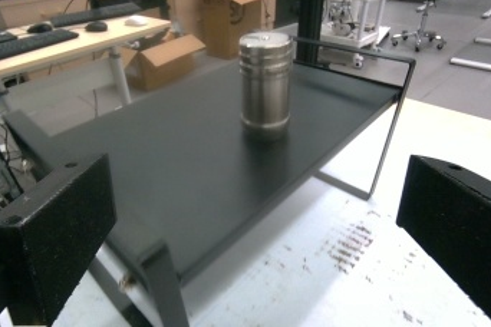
width of the shiny steel canister in scene = 1.3 inches
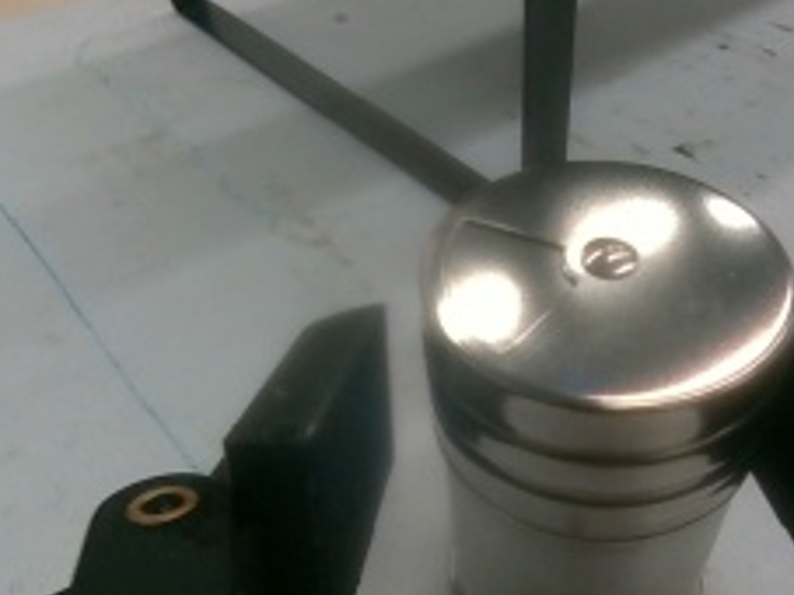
width of the steel shaker lid in scene = 1.3 inches
